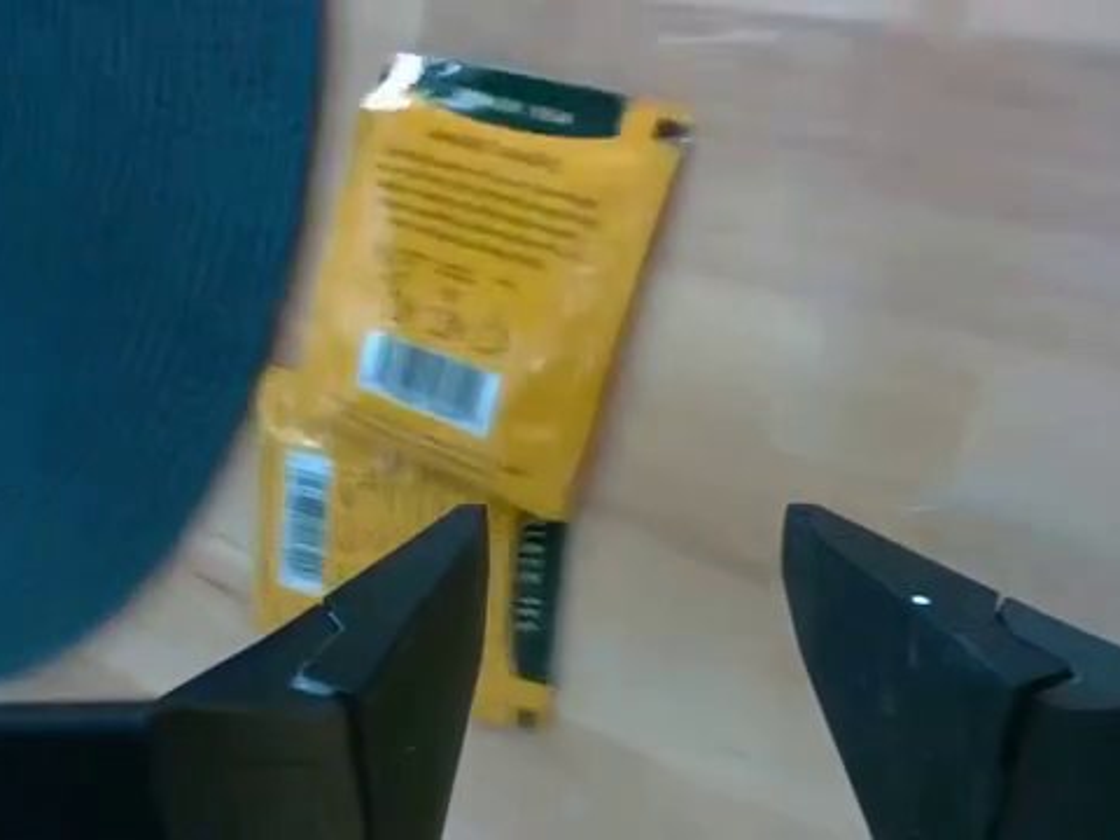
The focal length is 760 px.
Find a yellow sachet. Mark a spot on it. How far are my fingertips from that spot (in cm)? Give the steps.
Where the fingertips would meet: pixel (653, 544), depth ~ 10.9 cm
Yellow sachet: pixel (514, 164), depth ~ 13.6 cm
Forward = object depth - fingertip depth = 13.6 - 10.9 = 2.7 cm
Right of the fingertips ~ -2.2 cm
Down from the fingertips ~ -6.4 cm
Total distance = sqrt(forward**2 + right**2 + down**2) = sqrt(2.7**2 + (-2.2)**2 + (-6.4)**2) = 7.3 cm
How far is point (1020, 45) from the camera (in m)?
0.11
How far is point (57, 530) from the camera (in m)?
0.20
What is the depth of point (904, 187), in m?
0.12
